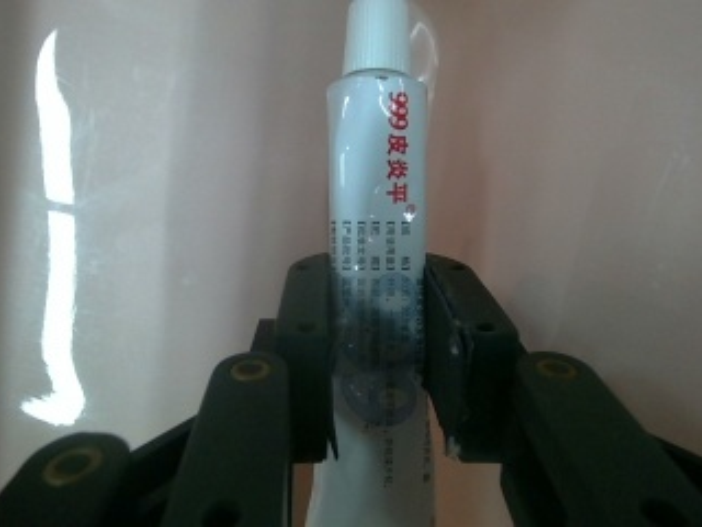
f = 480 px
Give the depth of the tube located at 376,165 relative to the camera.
98 mm or so.
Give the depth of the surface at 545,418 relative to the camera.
63 mm or so.
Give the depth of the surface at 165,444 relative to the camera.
66 mm or so.
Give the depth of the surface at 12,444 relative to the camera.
137 mm or so.
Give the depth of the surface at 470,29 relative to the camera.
150 mm or so.
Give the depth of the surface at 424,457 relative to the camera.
100 mm or so.
